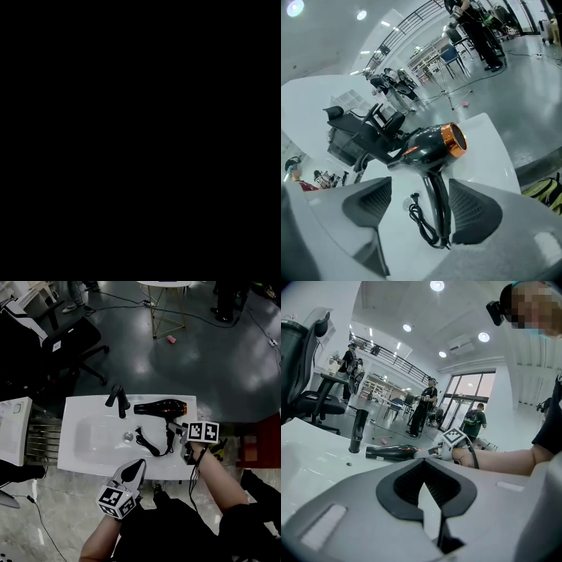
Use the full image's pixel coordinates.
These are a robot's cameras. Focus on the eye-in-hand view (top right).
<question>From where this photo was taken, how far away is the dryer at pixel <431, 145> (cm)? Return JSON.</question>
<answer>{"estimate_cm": 12}</answer>
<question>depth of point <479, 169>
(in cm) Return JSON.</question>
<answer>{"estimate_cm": 12}</answer>
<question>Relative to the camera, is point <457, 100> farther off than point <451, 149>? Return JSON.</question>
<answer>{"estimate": true}</answer>
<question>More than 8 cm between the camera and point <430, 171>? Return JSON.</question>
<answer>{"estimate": true}</answer>
